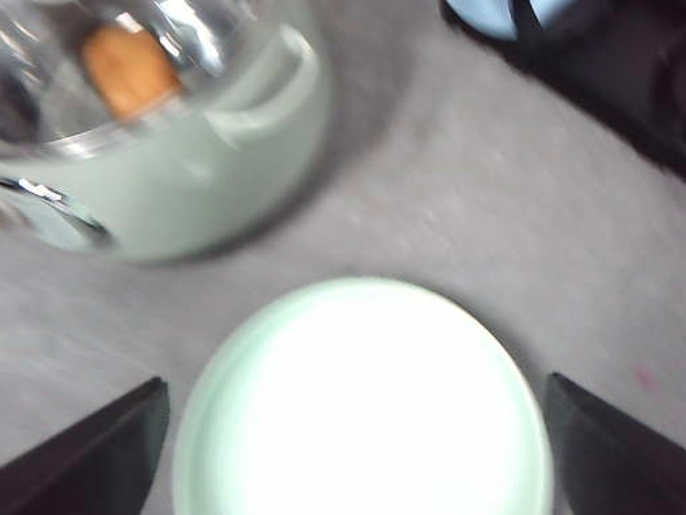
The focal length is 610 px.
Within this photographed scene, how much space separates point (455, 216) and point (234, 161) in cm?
15.1

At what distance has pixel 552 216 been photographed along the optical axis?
394mm

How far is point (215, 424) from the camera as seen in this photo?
363 millimetres

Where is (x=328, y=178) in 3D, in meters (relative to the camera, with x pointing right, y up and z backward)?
(-0.011, 0.057, -0.446)

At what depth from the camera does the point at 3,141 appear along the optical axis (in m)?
0.353

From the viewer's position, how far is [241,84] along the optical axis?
33.5 centimetres

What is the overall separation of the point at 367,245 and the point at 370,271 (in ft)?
0.065

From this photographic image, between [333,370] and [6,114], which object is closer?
[333,370]

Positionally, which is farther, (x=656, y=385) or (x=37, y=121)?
(x=37, y=121)

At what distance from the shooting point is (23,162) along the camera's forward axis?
33.1cm

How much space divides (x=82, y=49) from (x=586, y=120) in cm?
35.4

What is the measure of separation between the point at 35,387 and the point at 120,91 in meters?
0.205

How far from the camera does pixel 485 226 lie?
0.401 m

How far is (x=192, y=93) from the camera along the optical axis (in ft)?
1.056

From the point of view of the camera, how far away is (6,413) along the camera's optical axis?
0.417 m

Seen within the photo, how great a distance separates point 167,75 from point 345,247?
6.47 inches

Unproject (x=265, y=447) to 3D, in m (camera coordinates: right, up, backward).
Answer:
(-0.044, -0.109, -0.357)

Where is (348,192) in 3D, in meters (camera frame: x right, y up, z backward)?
(0.004, 0.047, -0.437)

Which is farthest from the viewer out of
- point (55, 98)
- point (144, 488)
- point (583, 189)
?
point (55, 98)

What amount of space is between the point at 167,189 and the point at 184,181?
0.011 meters

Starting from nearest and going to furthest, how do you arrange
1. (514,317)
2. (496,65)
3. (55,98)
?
1. (514,317)
2. (55,98)
3. (496,65)

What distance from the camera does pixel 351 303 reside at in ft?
1.240

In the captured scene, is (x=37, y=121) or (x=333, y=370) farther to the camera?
(x=37, y=121)
